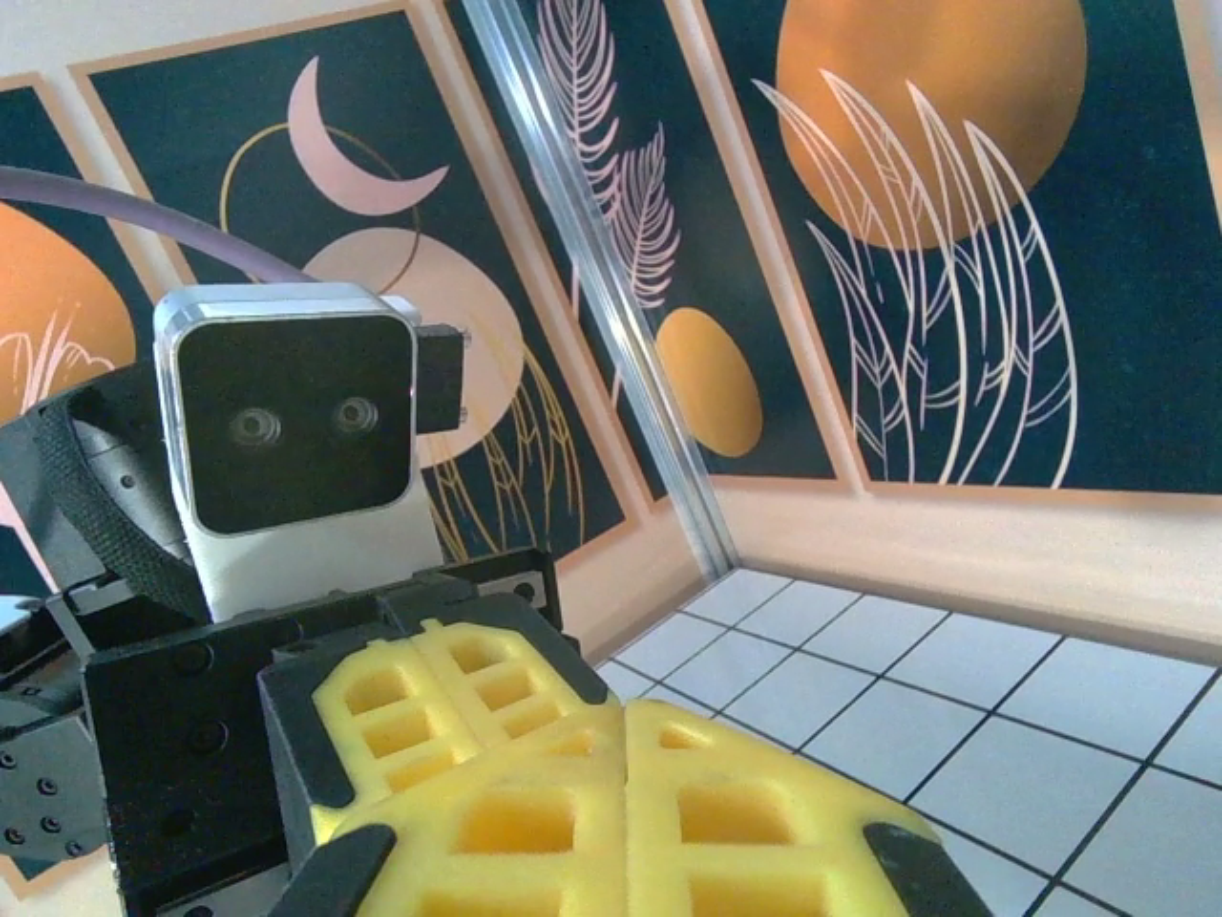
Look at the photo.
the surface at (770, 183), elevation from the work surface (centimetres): 39.4
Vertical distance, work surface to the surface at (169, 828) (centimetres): 32.3
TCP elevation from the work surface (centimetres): 32.8
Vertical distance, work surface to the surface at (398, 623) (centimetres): 33.8
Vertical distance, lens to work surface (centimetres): 38.1
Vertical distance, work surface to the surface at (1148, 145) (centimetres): 32.7
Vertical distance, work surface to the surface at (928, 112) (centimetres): 39.3
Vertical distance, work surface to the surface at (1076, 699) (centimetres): 0.0
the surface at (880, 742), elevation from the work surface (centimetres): 0.0
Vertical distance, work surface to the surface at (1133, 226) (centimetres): 28.5
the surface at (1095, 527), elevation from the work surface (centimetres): 8.1
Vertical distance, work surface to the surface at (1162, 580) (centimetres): 4.3
